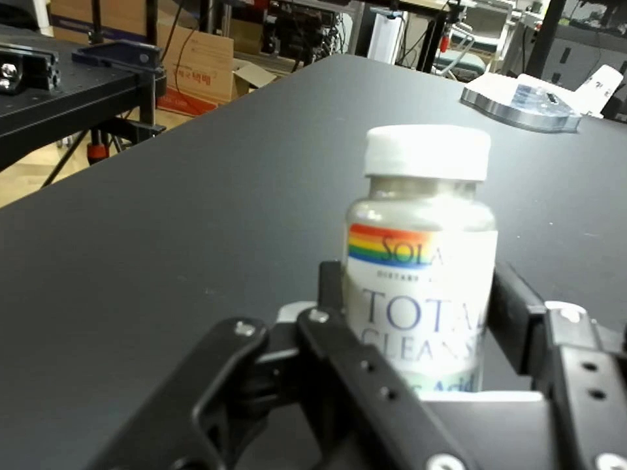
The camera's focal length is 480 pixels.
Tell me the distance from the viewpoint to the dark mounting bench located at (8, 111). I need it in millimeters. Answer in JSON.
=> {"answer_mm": 403}
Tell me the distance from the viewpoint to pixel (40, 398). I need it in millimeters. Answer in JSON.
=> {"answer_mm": 190}
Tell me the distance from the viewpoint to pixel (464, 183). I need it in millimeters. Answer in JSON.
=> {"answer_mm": 143}
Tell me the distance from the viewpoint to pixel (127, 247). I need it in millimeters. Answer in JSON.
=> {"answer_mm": 284}
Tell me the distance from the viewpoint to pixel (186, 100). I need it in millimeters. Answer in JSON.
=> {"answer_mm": 2574}
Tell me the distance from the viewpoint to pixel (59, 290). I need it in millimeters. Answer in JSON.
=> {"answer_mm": 243}
